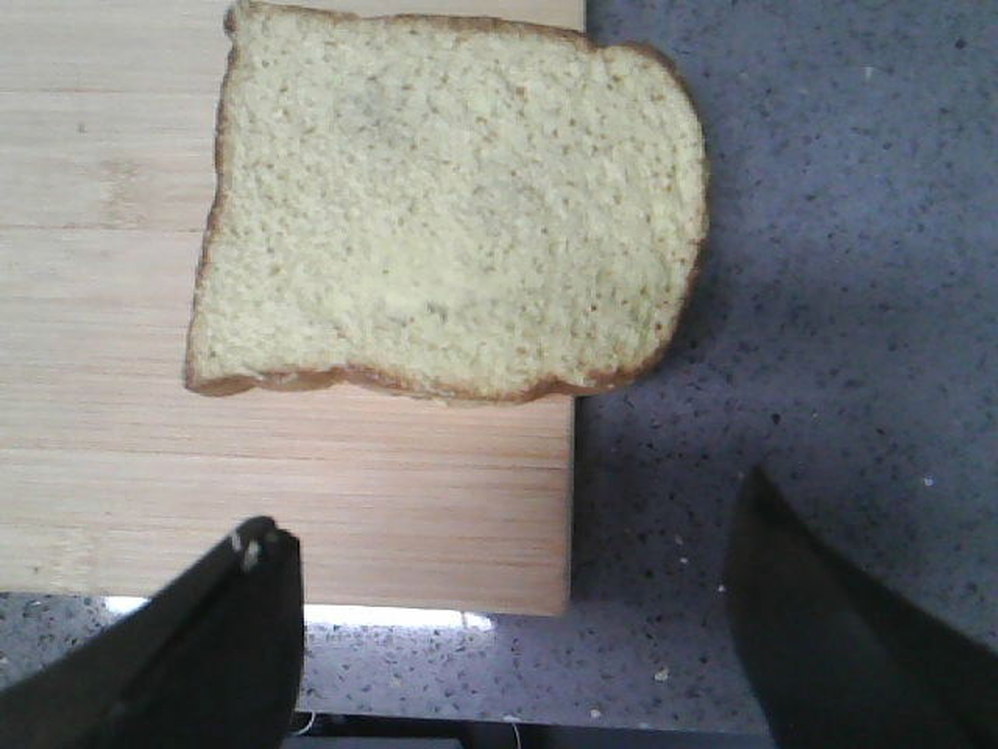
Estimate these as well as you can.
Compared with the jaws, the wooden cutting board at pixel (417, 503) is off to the left.
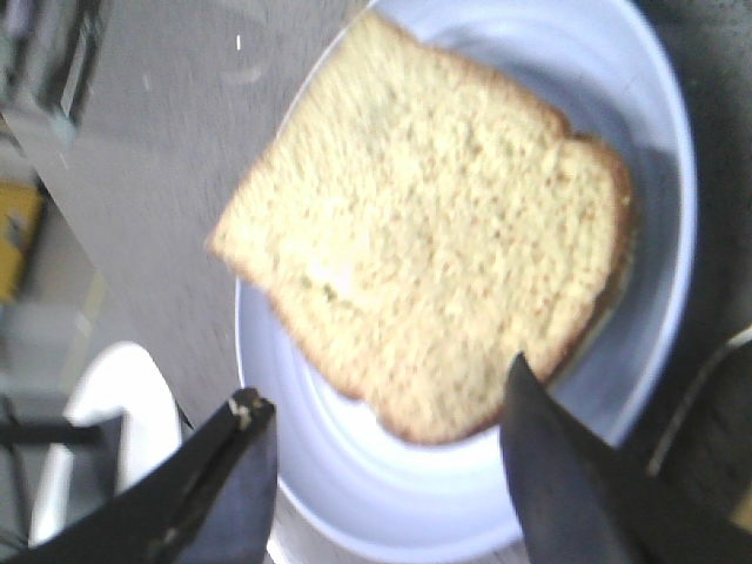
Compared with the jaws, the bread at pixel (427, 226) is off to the right.
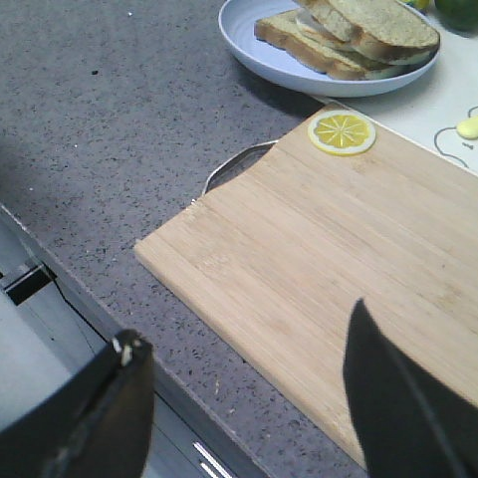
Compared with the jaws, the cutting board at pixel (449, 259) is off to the right.
